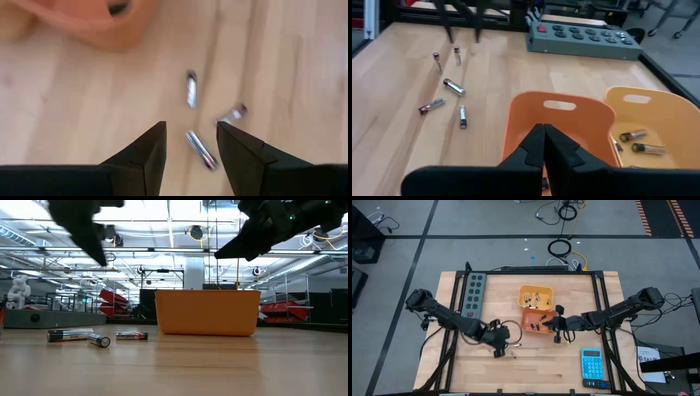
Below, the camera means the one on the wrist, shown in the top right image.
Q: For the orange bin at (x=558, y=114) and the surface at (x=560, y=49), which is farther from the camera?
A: The surface at (x=560, y=49)
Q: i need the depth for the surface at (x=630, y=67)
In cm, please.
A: About 48 centimetres
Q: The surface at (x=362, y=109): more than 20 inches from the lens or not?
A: No
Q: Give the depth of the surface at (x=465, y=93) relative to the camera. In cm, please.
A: About 33 centimetres
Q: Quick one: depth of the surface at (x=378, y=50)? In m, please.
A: About 0.39 metres
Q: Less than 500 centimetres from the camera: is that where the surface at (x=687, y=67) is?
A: Yes
